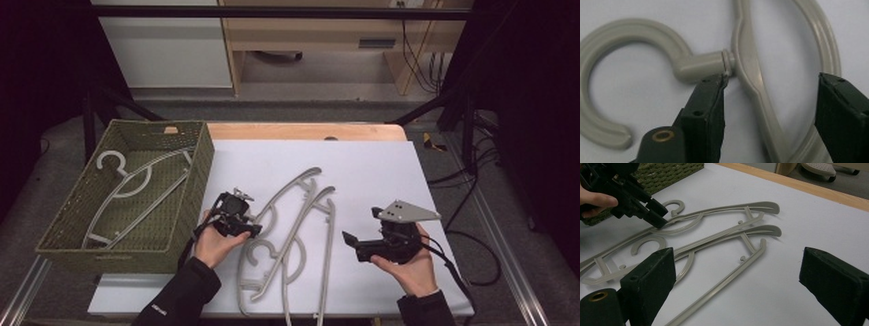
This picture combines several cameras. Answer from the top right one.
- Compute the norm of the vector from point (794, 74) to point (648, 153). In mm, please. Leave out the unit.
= 91
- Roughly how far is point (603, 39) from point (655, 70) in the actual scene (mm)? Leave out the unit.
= 32
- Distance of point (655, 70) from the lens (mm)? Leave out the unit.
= 130
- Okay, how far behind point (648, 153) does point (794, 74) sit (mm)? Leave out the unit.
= 69
